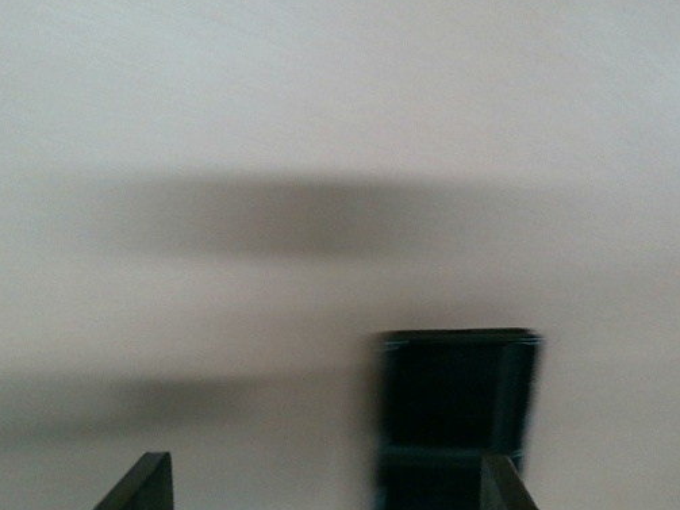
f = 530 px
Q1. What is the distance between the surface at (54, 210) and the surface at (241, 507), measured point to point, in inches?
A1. 5.8

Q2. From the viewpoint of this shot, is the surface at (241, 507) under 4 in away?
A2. No

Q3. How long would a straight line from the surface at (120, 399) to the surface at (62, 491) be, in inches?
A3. 1.9

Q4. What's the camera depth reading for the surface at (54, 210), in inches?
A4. 7.4

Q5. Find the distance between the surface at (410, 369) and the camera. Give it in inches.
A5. 8.5

